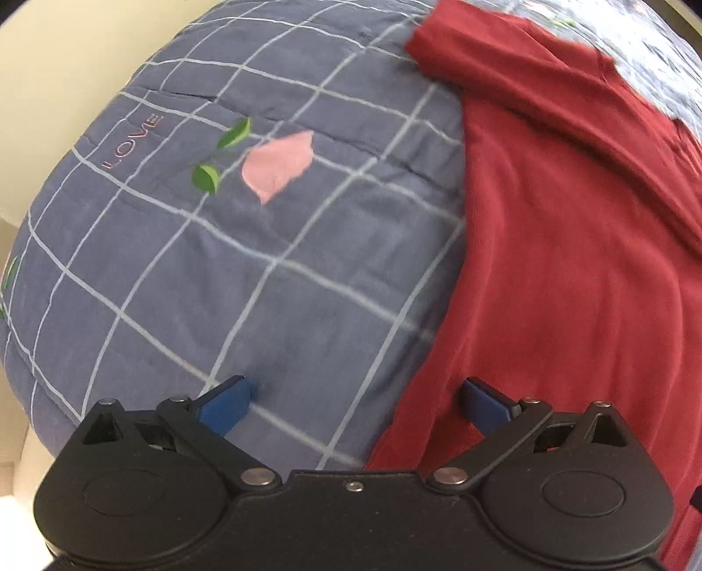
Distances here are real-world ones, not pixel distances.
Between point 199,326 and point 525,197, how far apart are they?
0.198m

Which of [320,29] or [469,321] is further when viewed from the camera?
[320,29]

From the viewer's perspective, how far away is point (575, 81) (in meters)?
0.175

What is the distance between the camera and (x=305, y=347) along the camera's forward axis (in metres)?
0.155

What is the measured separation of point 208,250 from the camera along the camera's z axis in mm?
166

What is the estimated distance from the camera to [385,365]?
0.154 meters

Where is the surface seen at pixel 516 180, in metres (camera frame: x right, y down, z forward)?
(0.097, -0.075, 0.174)

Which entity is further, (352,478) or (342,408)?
(342,408)

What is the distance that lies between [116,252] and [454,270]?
201 millimetres

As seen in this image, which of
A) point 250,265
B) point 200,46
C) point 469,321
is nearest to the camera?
point 469,321

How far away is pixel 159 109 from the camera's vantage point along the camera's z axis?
19.0 centimetres

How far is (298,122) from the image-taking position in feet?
0.614

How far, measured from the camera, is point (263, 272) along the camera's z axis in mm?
164

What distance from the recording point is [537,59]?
6.86 inches

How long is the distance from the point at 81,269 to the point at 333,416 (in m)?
0.185

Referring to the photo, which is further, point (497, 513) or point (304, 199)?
point (304, 199)

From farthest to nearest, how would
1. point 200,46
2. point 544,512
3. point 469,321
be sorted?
point 200,46, point 469,321, point 544,512

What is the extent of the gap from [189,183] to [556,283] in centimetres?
22.8

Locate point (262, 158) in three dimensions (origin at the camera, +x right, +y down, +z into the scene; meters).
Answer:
(-0.057, -0.088, 0.180)

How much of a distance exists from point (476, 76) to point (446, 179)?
0.092 metres

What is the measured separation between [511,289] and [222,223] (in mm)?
161

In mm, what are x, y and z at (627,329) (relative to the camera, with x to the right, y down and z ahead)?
(177, 17, 160)

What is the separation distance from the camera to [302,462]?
0.467 feet
